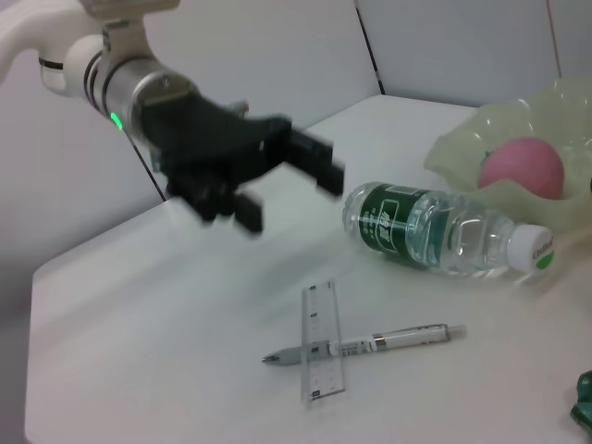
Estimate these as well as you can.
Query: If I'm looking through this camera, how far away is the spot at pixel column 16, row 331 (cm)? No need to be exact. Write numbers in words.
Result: eighty-two centimetres
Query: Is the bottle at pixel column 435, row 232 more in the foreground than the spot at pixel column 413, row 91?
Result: yes
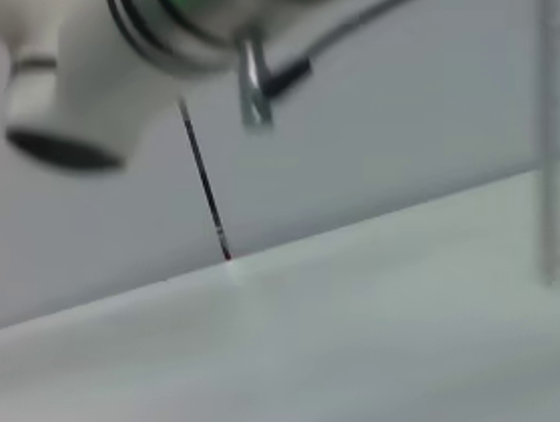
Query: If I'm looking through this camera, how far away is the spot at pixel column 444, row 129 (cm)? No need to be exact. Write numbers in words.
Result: eighty-seven centimetres
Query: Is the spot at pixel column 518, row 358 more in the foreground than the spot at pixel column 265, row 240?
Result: yes
